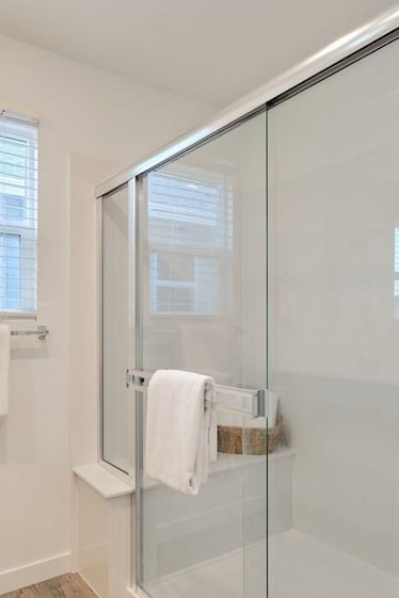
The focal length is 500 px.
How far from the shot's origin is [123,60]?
2329mm

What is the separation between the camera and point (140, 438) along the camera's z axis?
2.04m

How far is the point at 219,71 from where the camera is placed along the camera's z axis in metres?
2.49

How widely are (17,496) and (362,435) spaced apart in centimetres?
151

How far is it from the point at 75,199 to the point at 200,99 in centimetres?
101

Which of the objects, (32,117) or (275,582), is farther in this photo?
(32,117)

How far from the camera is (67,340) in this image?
2266 mm

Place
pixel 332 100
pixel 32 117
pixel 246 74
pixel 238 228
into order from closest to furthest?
pixel 332 100, pixel 238 228, pixel 32 117, pixel 246 74

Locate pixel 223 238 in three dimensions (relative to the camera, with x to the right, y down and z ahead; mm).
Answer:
(77, -201, 1652)

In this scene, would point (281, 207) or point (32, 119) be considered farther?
point (32, 119)

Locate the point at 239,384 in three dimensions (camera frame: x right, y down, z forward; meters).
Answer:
(0.12, 0.27, 1.57)

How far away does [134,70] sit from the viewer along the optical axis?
243 centimetres

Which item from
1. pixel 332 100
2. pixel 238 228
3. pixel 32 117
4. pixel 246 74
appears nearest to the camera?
pixel 332 100

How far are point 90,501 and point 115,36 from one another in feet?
6.63

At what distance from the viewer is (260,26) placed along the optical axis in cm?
211

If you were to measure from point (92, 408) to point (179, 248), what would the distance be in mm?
961

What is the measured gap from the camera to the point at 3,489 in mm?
2089

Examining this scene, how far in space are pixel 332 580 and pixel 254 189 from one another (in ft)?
3.86

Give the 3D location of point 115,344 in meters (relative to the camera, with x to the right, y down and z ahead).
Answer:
(-0.38, 0.21, 2.26)

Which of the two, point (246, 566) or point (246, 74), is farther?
point (246, 74)

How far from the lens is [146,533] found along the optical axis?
6.61 feet

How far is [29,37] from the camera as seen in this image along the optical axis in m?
2.12

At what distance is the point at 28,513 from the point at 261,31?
232 cm
